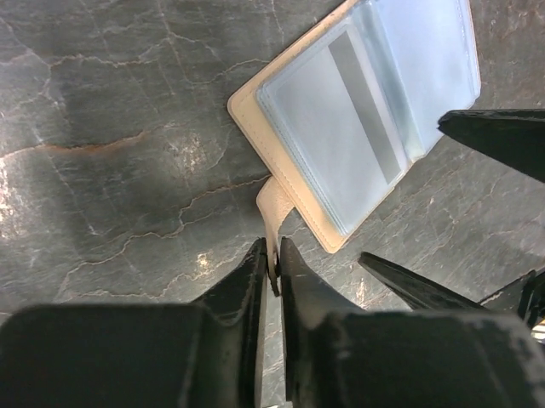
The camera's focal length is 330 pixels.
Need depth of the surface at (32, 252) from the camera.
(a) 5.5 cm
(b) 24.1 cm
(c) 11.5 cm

(c)

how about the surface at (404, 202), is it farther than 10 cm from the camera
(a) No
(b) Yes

(b)

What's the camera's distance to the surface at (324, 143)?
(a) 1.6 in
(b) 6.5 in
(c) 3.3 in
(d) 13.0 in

(b)

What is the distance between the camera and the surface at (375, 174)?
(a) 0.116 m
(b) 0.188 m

(b)

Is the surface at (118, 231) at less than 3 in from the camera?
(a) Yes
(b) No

(b)

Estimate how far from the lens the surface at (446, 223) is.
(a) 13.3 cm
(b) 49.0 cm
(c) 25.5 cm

(c)

